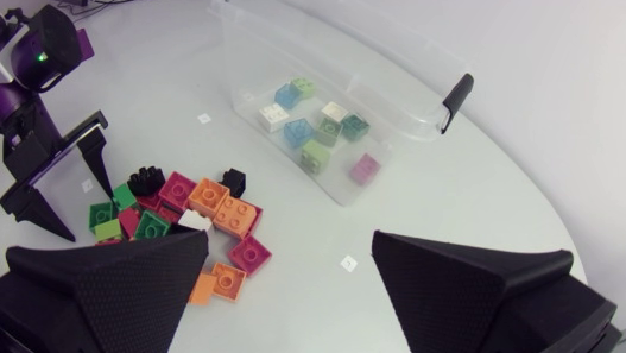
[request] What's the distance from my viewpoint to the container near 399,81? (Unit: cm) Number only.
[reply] 34.1
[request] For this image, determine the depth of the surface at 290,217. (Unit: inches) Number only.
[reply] 12.3
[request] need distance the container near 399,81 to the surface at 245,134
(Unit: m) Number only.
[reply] 0.227
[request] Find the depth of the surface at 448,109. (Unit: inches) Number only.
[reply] 7.6
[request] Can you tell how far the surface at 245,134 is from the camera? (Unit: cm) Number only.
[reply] 36.9
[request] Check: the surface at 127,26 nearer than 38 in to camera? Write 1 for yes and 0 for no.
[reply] 1
